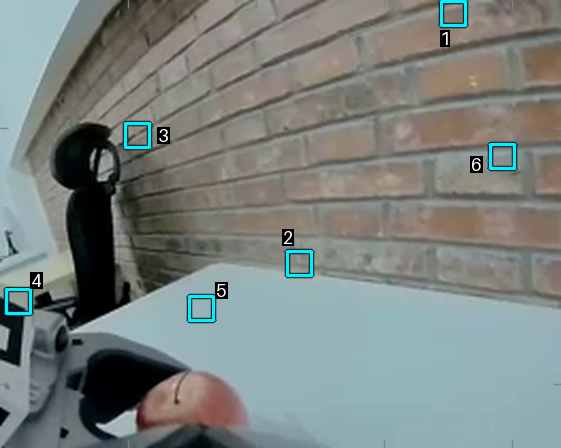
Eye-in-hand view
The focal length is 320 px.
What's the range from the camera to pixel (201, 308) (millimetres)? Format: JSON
{"value_mm": 517}
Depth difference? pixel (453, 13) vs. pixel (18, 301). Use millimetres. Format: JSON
{"value_mm": 183}
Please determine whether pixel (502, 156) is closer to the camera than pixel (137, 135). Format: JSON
{"value": true}
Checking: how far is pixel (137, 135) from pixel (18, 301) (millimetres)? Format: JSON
{"value_mm": 754}
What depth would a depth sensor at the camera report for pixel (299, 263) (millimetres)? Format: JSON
{"value_mm": 580}
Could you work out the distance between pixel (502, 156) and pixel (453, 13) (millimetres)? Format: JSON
{"value_mm": 167}
